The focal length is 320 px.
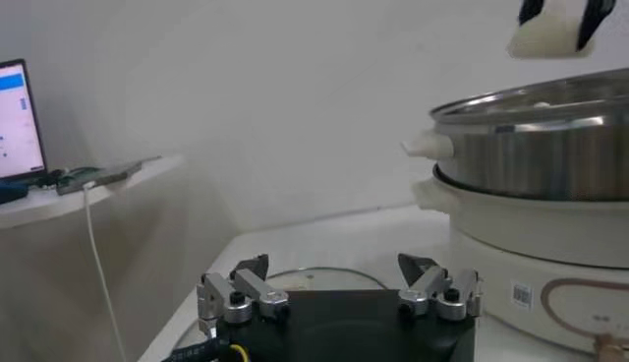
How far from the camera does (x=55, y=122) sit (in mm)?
731

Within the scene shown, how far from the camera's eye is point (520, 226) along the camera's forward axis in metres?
0.280

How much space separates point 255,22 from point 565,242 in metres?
0.632

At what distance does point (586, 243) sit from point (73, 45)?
3.014 ft

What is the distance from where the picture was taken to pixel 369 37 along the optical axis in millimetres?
641

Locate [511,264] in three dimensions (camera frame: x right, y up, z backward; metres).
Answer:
(0.178, -0.073, -0.295)

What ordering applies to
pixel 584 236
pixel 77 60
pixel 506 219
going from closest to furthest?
pixel 584 236
pixel 506 219
pixel 77 60

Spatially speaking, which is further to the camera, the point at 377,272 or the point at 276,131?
the point at 276,131

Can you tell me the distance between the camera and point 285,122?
2.285 feet

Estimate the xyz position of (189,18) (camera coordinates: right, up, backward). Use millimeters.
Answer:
(-263, 339, -656)

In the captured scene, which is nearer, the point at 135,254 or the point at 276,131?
the point at 276,131

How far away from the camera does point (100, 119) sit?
723 mm

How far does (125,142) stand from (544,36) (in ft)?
2.598

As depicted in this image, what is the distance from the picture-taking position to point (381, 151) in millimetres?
697

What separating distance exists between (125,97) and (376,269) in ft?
2.109

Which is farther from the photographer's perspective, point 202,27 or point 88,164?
point 88,164

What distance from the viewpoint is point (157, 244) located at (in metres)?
0.792

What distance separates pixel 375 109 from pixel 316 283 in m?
0.383

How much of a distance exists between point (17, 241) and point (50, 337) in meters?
0.290

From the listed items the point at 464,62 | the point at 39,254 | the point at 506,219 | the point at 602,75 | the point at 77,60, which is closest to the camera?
the point at 506,219

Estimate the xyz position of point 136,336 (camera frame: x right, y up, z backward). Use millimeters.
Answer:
(-493, -414, -868)

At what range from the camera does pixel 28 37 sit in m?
0.686

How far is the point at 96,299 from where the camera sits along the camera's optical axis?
847mm
